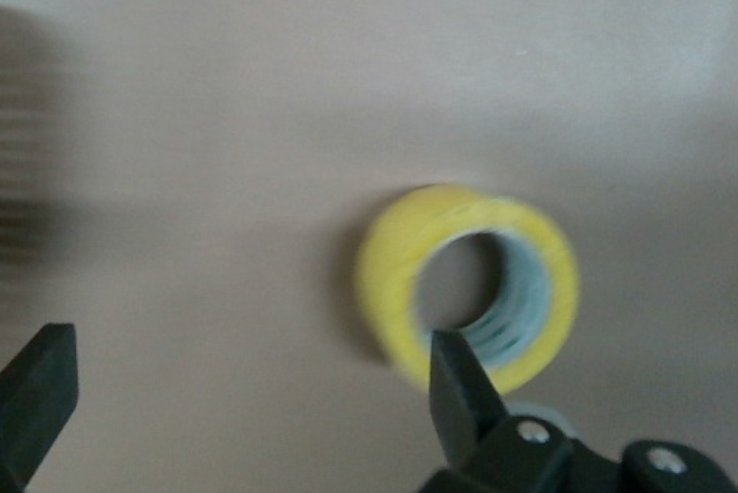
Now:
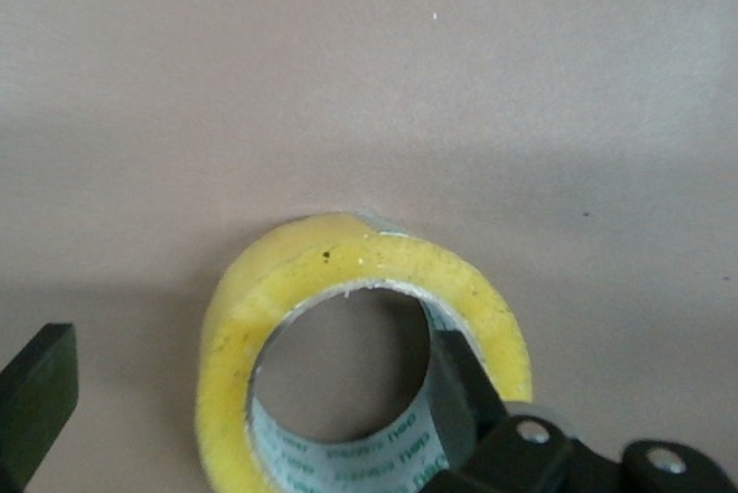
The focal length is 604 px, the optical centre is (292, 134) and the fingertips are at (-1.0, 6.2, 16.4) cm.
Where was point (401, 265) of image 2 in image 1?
[502, 218]
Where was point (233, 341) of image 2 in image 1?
[400, 264]
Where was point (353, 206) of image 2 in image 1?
[459, 177]
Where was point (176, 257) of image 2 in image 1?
[348, 207]
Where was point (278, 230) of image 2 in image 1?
[415, 194]
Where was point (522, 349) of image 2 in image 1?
[574, 271]
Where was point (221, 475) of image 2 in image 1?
[392, 340]
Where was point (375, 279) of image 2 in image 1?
[484, 228]
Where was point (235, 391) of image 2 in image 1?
[400, 294]
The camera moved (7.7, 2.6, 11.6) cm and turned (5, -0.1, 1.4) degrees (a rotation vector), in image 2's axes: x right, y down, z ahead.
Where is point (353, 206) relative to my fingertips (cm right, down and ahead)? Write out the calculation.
In image 1: (459, 177)
Lens distortion: small
Corrected for the turn = (459, 177) rotated by (-5, 0.1, -1.4) degrees = (463, 226)
Parallax in x = 463 - 353 = 110 px
Pixels from centre = 463 - 292 = 171 px
Depth = (focal length * move right - pixels from centre * move ahead) / parallax = (604 * 7.7 - 171 * 11.6) / 110 = (4650.8 - 1983.6) / 110 = 2667.2 / 110 = 24.2 cm
Right of the camera = (x - centre x) * depth / focal length = (353 - 292) * 24.2 / 604 = 2.4 cm
Down from the camera = (y - centre y) * depth / focal length = (206 - 134) * 24.2 / 604 = 2.9 cm
Offset = (right, down, depth) - fingertips = (2.4, 2.9, 24.2) - (-1.0, 6.2, 16.4) = (3.4, -3.3, 7.8) cm
Between the fingers? no
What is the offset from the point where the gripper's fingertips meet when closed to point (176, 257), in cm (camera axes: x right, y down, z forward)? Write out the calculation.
In image 1: (348, 207)
Lens distortion: small
Corrected for the turn = (348, 207) rotated by (-5, 0.1, -1.4) degrees = (352, 260)
Parallax in x = 352 - 176 = 176 px
Pixels from centre = 352 - 292 = 60 px
Depth = (focal length * move right - pixels from centre * move ahead) / parallax = (604 * 7.7 - 60 * 11.6) / 176 = (4650.8 - 696) / 176 = 3954.8 / 176 = 22.5 cm
Right of the camera = (x - centre x) * depth / focal length = (176 - 292) * 22.5 / 604 = -4.3 cm
Down from the camera = (y - centre y) * depth / focal length = (257 - 134) * 22.5 / 604 = 4.6 cm
Offset = (right, down, depth) - fingertips = (-4.3, 4.6, 22.5) - (-1.0, 6.2, 16.4) = (-3.3, -1.6, 6.1) cm
Between the fingers? no
